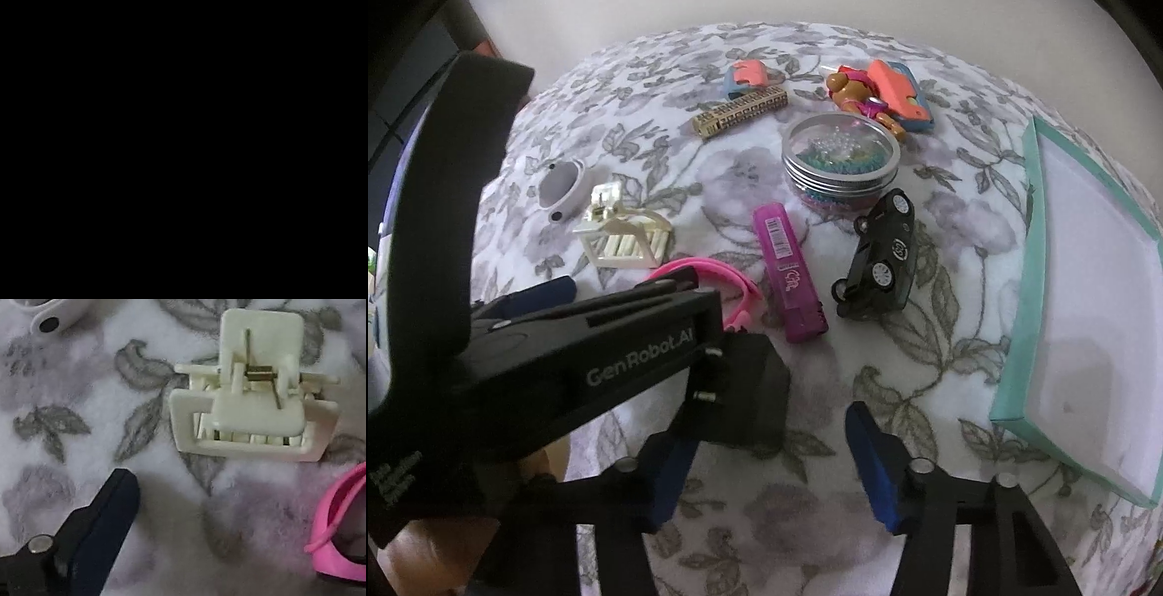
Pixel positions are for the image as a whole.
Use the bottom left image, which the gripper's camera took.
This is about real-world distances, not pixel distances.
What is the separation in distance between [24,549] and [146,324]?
103 millimetres

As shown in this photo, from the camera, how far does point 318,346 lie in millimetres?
129

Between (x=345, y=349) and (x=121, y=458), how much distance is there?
100 millimetres

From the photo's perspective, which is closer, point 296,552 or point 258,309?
point 296,552

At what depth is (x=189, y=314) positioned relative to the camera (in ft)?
0.459

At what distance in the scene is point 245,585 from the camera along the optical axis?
0.115 meters

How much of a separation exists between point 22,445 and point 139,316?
7.6 cm

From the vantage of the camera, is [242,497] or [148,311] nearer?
[242,497]

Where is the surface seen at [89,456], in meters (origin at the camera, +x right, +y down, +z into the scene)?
(-0.037, 0.005, 0.133)

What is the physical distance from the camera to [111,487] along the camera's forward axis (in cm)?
10.9

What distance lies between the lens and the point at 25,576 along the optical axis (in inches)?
2.85

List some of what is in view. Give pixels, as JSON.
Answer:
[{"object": "pink silicone band", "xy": [342, 501]}]

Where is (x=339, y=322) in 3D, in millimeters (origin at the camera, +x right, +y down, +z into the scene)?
(66, -52, 130)

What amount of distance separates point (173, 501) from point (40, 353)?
0.089 meters

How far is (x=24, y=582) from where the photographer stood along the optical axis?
0.231ft

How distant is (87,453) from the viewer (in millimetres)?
133

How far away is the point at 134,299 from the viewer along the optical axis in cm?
14.5
